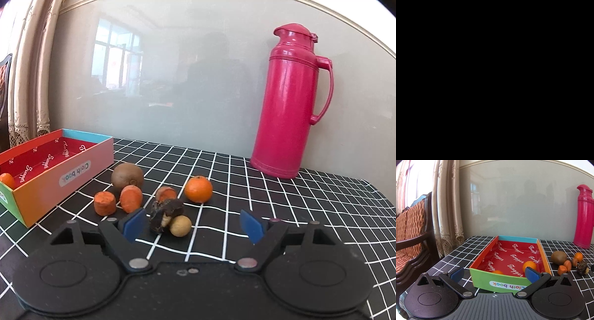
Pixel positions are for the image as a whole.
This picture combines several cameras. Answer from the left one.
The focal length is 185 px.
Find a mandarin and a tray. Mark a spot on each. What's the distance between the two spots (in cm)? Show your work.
Mandarin: at (198, 189), depth ≈ 26.1 cm
Tray: at (61, 182), depth ≈ 21.5 cm
Offset across the image ≈ 19.6 cm
Depth offset = 26.1 − 21.5 = 4.6 cm
Total distance = √(offset across the image² + depth offset²) = √(19.6² + 4.6²) = 20.1 cm
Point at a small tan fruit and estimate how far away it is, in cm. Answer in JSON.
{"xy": [181, 225], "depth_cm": 19.7}
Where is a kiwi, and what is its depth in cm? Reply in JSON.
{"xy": [127, 175], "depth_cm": 24.9}
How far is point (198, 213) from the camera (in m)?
0.252
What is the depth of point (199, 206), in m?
0.268
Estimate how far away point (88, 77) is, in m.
0.508
